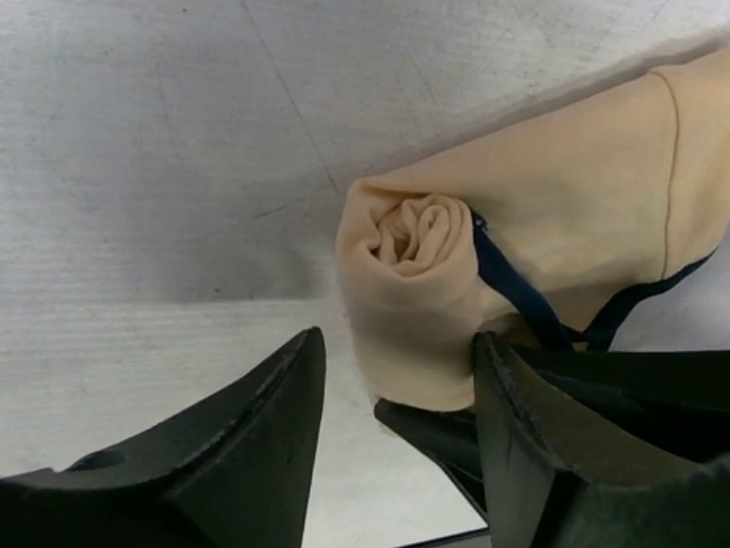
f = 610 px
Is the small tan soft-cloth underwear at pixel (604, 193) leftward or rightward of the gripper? right
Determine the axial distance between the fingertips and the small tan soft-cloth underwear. approx. 3.5 centimeters
